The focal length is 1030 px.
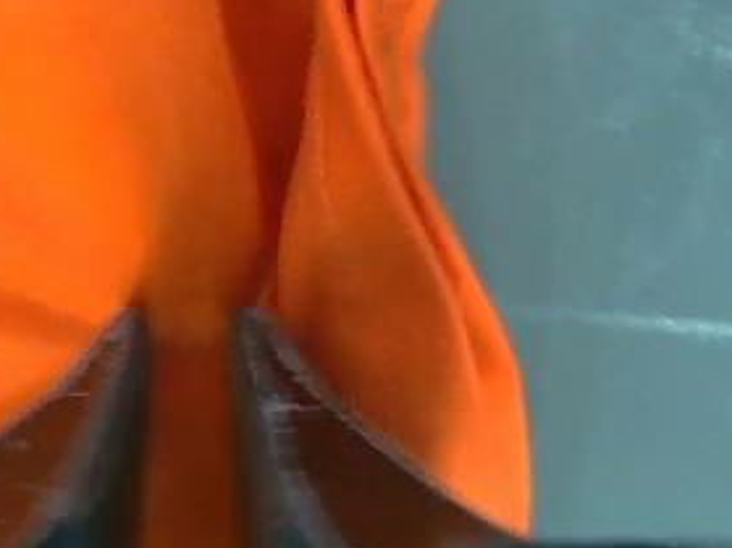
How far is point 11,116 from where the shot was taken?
12.3 centimetres

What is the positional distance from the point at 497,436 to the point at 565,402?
30mm

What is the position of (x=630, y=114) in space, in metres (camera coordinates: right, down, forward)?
(0.036, -0.022, 0.146)

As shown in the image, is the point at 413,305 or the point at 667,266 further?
the point at 667,266

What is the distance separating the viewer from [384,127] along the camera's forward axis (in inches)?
4.79

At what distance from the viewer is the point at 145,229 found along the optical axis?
128 mm

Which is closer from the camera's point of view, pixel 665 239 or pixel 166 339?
pixel 166 339

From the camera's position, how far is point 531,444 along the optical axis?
16.4cm

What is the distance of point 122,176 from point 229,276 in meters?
0.019

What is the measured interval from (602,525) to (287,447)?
87mm

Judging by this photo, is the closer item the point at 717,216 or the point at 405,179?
the point at 405,179

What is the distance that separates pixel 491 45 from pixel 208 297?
0.173 feet

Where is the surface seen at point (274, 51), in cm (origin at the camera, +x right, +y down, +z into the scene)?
(-1.2, -2.8, 12.8)

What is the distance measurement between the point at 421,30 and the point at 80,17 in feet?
0.140

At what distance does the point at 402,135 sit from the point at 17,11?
4.9 centimetres

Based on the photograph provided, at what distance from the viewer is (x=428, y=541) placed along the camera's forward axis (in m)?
0.074

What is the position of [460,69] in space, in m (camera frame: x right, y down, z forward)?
(0.013, -0.029, 0.146)

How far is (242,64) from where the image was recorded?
128 mm

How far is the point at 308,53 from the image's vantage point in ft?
0.419

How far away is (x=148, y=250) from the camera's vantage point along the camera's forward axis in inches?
5.07

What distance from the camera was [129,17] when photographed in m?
0.118
